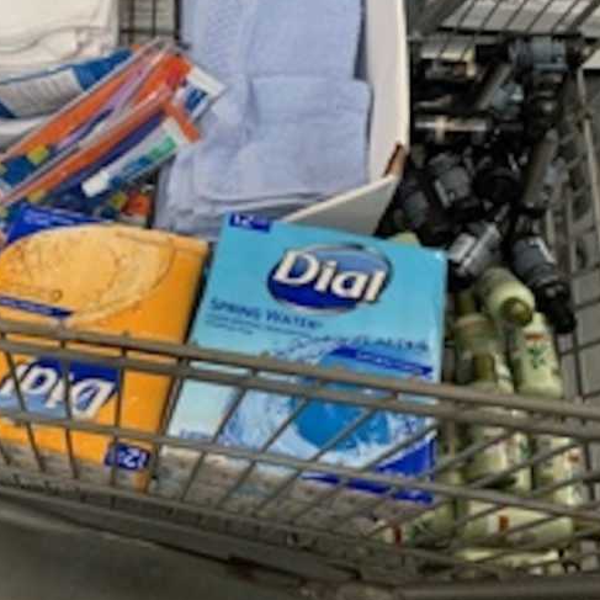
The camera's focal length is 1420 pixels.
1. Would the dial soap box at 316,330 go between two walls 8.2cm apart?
no
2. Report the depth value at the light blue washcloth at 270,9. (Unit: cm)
Its depth is about 116.1cm.
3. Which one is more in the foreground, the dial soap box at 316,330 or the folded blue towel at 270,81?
The dial soap box, it seems.
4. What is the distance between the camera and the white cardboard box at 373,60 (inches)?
It's 45.1in away.
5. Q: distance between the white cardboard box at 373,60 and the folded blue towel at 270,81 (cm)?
Close to 8.7cm.
